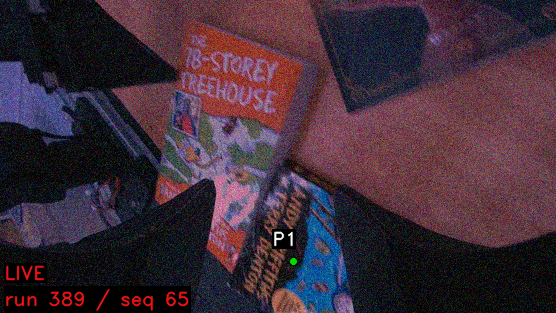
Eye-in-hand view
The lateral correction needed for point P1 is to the right.
